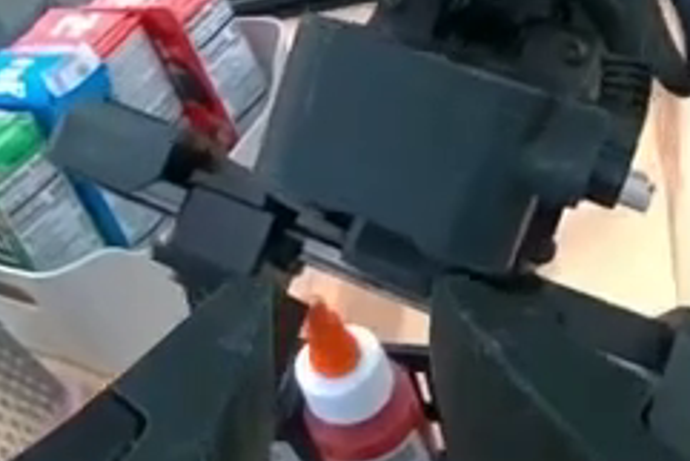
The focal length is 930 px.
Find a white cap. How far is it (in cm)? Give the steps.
Pixel: (350, 399)
Edges: (305, 398), (388, 359)
Span in pixels = sqrt((388 - 305)^2 + (398 - 359)^2) = 92 px
True span ≈ 2.7 cm
Depth = focal length * true span / span in pixels = 930 * 2.7 / 92 = 27.3 cm
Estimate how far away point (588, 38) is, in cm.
19.1
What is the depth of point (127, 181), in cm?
22.1
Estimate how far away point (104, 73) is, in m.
0.433
